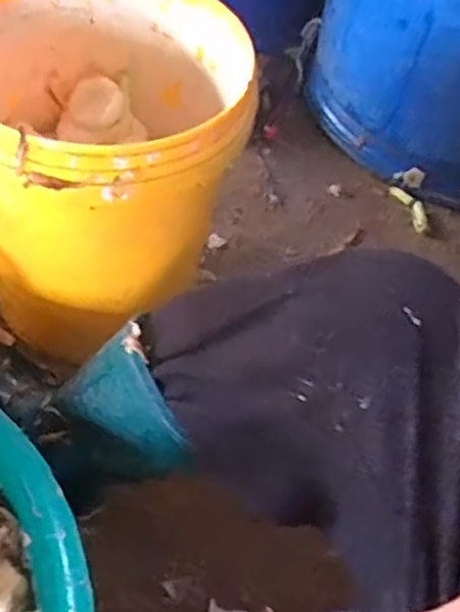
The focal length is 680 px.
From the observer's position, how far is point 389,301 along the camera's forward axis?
45.0 centimetres

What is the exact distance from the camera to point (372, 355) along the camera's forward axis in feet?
1.473

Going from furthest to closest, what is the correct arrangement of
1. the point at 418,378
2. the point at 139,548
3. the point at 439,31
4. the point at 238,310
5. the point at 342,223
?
the point at 342,223
the point at 439,31
the point at 139,548
the point at 238,310
the point at 418,378

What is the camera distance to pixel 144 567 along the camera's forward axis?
0.681 metres

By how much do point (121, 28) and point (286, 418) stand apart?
477 millimetres

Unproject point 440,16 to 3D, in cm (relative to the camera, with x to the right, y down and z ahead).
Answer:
(25.9, -36.1, 86.7)

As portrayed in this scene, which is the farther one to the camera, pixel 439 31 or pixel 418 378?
pixel 439 31

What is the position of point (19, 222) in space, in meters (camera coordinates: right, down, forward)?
(-0.197, -0.079, 0.612)

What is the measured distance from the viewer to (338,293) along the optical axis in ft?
1.539

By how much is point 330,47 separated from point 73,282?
59.7 cm

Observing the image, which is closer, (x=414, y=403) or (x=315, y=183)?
(x=414, y=403)

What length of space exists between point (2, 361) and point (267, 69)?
2.061 feet

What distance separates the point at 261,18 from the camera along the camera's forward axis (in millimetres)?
1148

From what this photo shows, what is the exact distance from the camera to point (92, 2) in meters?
0.701

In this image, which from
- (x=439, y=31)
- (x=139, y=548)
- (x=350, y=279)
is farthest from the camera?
(x=439, y=31)

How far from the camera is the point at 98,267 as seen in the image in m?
0.681

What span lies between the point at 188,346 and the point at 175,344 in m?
0.014

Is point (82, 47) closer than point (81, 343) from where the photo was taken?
Yes

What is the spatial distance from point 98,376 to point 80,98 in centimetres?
33.1

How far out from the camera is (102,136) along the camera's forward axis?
0.757 meters

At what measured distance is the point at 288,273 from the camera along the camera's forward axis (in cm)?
49.9

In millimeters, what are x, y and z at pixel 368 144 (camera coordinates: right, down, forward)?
(213, -252, 1076)

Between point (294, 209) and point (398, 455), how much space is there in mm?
634
